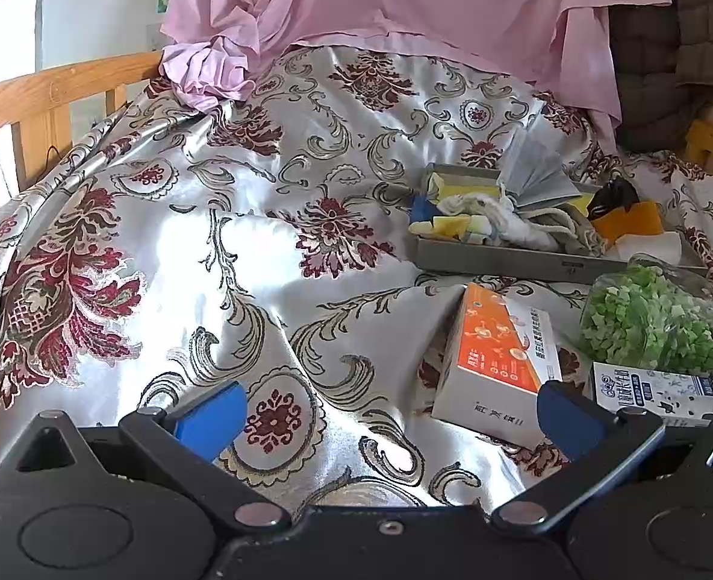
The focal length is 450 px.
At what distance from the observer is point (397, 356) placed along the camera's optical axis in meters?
0.315

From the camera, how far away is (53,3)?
0.980 metres

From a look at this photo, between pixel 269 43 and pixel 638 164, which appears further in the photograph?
pixel 269 43

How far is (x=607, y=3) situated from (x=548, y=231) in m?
0.663

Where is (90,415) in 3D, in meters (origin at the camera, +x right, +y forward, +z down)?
(-0.148, 0.211, 0.070)

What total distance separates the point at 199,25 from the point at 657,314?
1171 millimetres

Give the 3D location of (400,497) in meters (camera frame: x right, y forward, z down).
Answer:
(0.021, 0.216, 0.108)

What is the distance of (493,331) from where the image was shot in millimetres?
303

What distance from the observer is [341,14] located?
3.115 ft

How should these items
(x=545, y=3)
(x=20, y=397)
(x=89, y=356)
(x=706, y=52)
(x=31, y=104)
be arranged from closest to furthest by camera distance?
(x=20, y=397) → (x=89, y=356) → (x=31, y=104) → (x=706, y=52) → (x=545, y=3)

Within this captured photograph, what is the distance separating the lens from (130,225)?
11.61 inches

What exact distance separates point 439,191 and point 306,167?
19.1 cm

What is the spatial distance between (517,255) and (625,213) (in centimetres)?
14.8

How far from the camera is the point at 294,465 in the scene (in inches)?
8.57

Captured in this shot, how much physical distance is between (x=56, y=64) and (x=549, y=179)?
147.4 centimetres

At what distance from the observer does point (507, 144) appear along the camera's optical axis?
677 mm

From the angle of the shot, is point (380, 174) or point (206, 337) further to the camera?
point (380, 174)

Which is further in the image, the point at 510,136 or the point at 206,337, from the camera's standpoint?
the point at 510,136

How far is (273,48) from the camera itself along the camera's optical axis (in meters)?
0.928

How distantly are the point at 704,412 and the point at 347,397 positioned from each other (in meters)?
0.262

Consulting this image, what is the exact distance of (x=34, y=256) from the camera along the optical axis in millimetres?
263

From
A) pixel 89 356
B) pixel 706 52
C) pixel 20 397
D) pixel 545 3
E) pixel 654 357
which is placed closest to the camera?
pixel 20 397

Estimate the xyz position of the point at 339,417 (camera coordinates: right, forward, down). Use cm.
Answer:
(-1.1, 25.3, 7.3)
